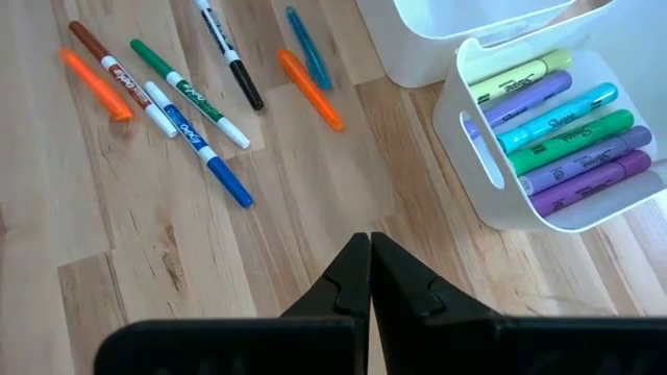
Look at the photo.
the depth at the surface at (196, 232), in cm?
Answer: Looking through the camera, the surface at (196, 232) is about 26.2 cm away.
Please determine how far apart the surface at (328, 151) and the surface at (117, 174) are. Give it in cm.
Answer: Measured point to point, the surface at (328, 151) and the surface at (117, 174) are 17.1 cm apart.
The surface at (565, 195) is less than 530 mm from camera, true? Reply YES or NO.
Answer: YES
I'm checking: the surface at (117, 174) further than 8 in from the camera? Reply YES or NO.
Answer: YES
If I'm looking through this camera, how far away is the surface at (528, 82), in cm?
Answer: The surface at (528, 82) appears at a camera distance of 28.6 cm.
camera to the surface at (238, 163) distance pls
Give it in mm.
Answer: From the viewpoint of this photo, the surface at (238, 163) is 276 mm away.
